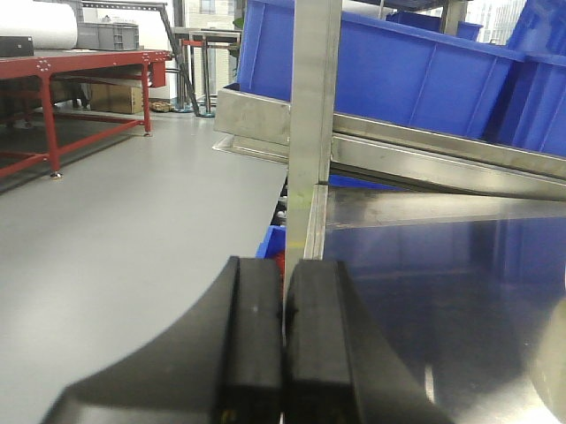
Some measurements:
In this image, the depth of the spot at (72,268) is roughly 1721mm.
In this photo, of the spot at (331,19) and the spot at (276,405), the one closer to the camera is the spot at (276,405).
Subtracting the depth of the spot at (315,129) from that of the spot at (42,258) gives 1142mm.
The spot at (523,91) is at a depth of 718mm.
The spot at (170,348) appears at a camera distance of 74mm.
